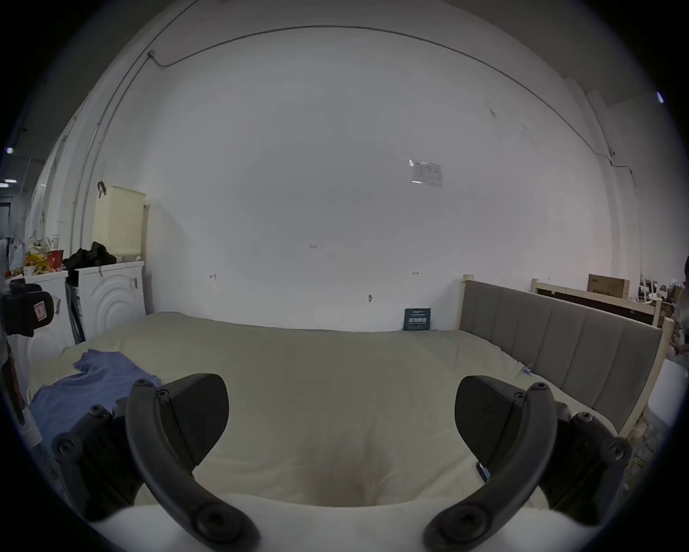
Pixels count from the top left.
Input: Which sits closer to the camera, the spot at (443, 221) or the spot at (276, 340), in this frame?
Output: spot at (276, 340)
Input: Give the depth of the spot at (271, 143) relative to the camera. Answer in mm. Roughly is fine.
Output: 1042
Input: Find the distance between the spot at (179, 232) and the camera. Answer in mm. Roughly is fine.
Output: 1058
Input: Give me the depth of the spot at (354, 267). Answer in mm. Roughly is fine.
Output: 1141
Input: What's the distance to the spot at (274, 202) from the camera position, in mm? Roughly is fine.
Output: 1083
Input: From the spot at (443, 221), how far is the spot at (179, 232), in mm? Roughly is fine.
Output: 1732
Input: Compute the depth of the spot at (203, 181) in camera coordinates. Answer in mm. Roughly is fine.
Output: 1038
